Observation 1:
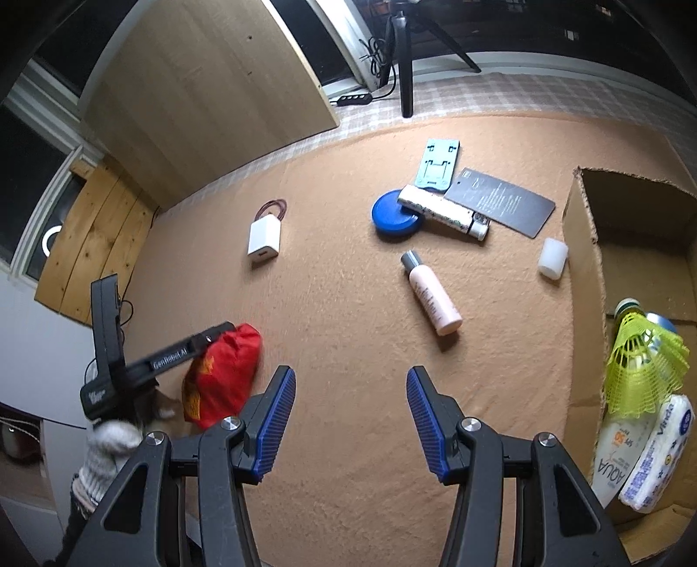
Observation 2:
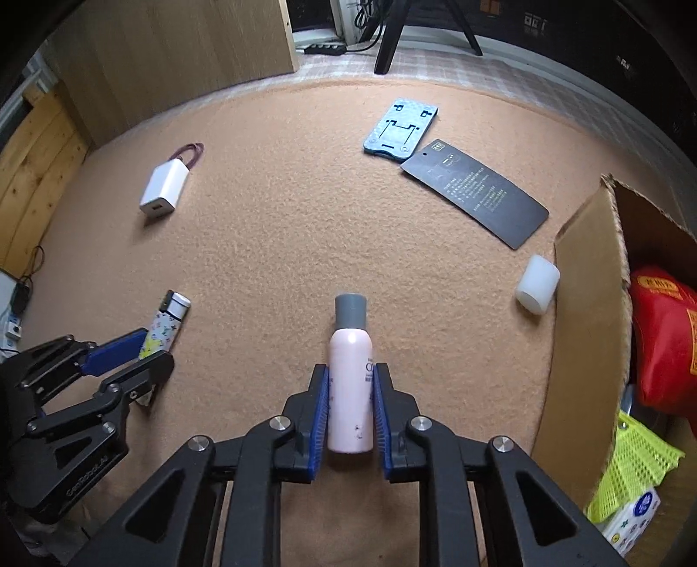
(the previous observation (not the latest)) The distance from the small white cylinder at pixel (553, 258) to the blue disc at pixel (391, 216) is 15.3 cm.
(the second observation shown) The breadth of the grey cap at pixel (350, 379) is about 1.8 cm.
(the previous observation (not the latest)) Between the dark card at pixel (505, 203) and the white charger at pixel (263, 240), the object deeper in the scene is the white charger.
